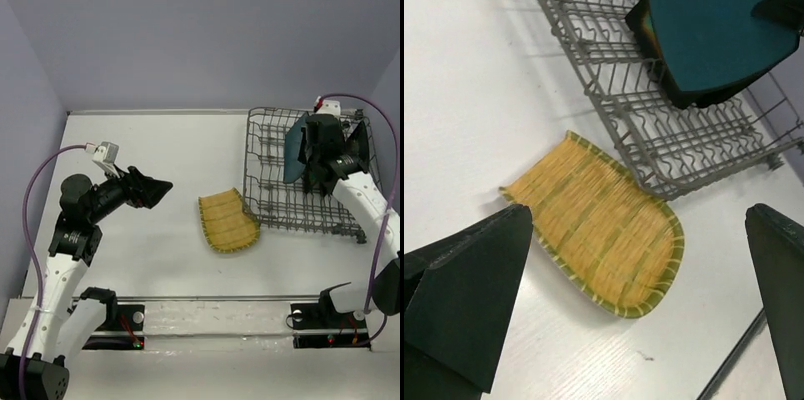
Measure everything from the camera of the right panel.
lateral offset of the yellow ribbed plate at (596, 225) from the gripper fingers? Tell me briefly.
About 6.1cm left, I think.
lateral offset of the plain teal plate at (721, 11) from the gripper fingers? Tell me briefly.
About 9.2cm right, I think.
Approach-axis distance from fingertips to the plain teal plate at (721, 11), please. Tell me briefly.
Estimated 37.8cm.
Approach-axis distance from fingertips to the yellow ribbed plate at (596, 225), please. Answer in a sentence.
I'd say 15.4cm.
